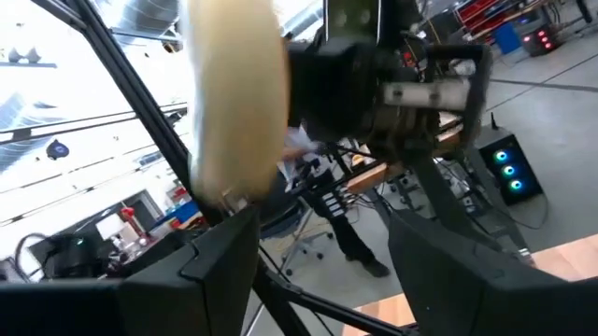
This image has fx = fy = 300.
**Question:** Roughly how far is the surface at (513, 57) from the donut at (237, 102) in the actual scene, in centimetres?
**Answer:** 716.1

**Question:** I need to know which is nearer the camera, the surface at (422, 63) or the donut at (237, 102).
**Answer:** donut at (237, 102)

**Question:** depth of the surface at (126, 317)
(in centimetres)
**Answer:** 3.6

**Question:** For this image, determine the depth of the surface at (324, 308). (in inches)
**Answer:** 21.8

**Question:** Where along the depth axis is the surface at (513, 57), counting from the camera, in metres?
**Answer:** 5.626

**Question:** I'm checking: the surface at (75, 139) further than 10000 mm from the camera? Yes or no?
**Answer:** No.

